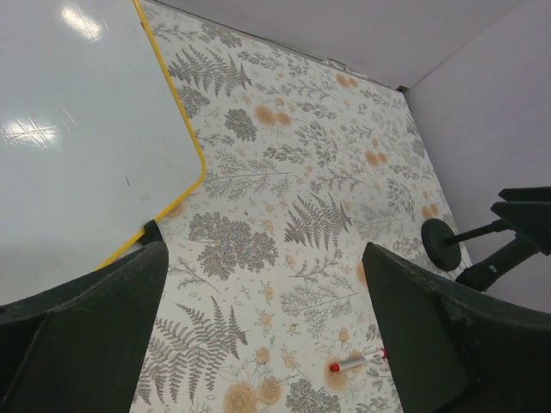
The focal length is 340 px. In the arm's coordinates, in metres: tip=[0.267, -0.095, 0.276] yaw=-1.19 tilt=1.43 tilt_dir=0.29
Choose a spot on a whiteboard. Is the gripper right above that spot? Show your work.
Whiteboard: at (100, 154)
Going straight down, the gripper lands at: (126, 334)
Error right in the picture: about -0.073 m
Error up in the picture: about 0.139 m
Picture right, in the arm's axes = (cos(yaw), sin(yaw)) = (cos(-1.19), sin(-1.19)) = (0.372, -0.928)
Picture up, in the arm's axes = (-sin(yaw), cos(yaw)) = (0.928, 0.372)
Move = error right * picture right + error up * picture up = -0.073 * (0.372, -0.928) + 0.139 * (0.928, 0.372) = (0.102, 0.119) m
Target = tip + move = (0.267, -0.095) + (0.102, 0.119) = (0.369, 0.024) m
Distance to move = sqrt(0.102^2 + 0.119^2) = 0.157 m
Lined up (within 0.02 m)? 0.157 >= 0.02, so no
